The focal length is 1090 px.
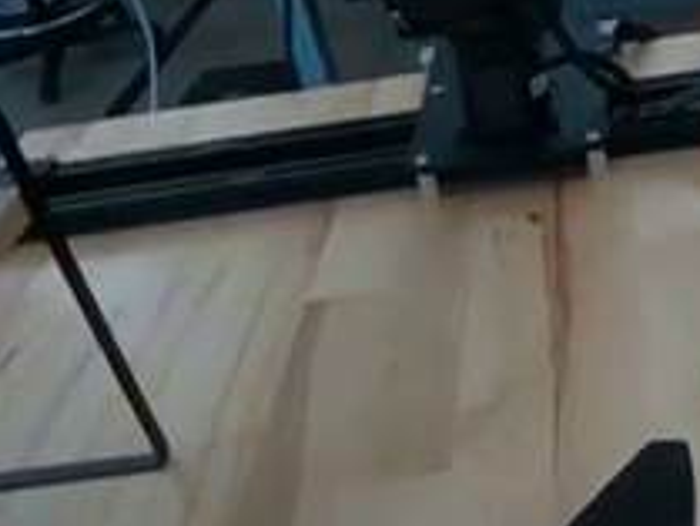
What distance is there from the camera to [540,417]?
1.628 feet

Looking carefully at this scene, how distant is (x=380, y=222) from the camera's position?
69.4cm

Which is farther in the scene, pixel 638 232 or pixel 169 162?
pixel 169 162

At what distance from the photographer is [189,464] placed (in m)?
0.542

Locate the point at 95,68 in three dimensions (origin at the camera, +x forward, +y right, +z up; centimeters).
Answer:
(364.7, -73.7, 58.6)

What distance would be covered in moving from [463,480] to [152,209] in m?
0.363

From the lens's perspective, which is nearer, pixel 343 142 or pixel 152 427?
pixel 152 427

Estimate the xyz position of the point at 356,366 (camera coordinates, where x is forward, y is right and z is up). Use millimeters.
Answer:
(571, 5, -53)

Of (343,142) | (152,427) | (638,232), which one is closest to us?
(152,427)

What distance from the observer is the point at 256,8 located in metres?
3.679

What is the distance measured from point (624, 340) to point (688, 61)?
12.50 inches

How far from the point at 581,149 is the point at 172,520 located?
329 millimetres

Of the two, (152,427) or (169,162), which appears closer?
(152,427)

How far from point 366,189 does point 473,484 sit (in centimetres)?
29.7

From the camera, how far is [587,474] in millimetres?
455

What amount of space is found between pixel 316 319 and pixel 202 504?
0.455ft

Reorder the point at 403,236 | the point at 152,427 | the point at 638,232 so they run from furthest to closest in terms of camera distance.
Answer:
the point at 403,236 > the point at 638,232 > the point at 152,427

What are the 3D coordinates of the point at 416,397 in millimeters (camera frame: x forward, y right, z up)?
(535, 33, -65)

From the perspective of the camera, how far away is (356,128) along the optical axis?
0.775m

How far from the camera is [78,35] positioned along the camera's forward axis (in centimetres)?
377.6

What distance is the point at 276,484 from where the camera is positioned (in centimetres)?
50.9

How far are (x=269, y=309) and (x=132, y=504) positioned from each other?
0.149 metres

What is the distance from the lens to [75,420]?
600 mm
